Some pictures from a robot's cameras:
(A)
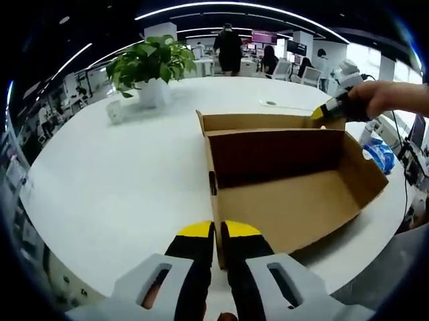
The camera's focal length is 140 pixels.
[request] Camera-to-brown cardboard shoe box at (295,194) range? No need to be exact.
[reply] 20 cm
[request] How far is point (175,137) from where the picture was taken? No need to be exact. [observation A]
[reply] 34 cm
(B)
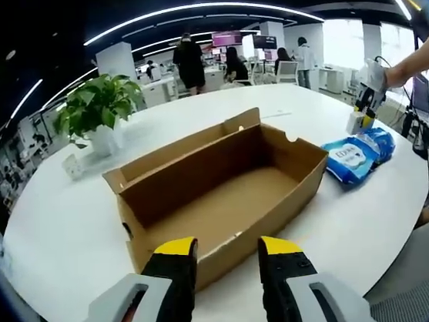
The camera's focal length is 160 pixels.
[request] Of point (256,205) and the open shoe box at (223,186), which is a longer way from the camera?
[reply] the open shoe box at (223,186)
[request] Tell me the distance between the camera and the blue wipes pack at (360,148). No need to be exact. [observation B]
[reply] 28 cm
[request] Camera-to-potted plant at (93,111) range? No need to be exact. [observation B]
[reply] 39 cm
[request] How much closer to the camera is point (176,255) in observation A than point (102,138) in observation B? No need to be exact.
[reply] 42 cm
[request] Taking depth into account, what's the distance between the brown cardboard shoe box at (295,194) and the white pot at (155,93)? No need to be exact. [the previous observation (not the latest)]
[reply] 55 cm
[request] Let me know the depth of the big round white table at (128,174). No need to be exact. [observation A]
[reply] 25 cm
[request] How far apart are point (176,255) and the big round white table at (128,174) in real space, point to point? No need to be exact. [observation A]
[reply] 26 cm
